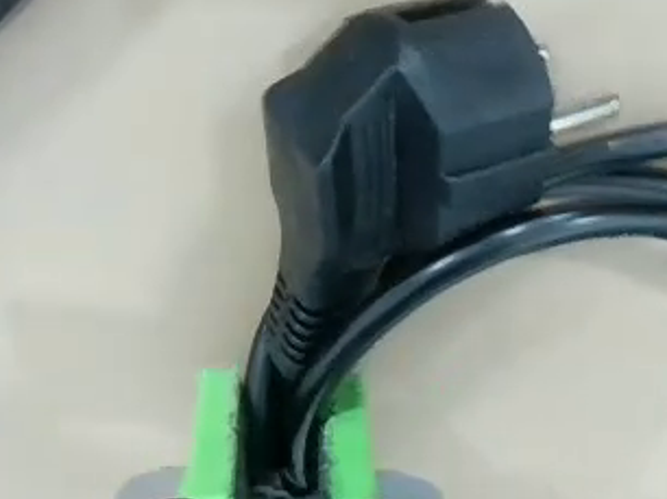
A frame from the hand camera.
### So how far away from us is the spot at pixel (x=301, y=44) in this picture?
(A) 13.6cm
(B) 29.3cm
(A)

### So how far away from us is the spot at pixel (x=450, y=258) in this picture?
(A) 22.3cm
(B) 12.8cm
(B)

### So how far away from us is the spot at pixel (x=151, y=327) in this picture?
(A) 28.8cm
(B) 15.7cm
(B)

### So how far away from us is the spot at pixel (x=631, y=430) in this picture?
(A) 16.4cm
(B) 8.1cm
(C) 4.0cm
(A)

